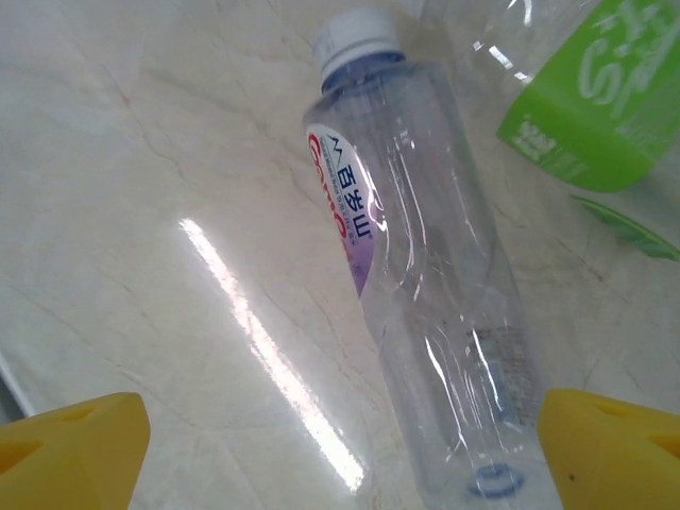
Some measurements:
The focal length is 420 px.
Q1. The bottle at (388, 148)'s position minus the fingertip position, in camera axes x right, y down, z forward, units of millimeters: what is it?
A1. (16, -70, 44)

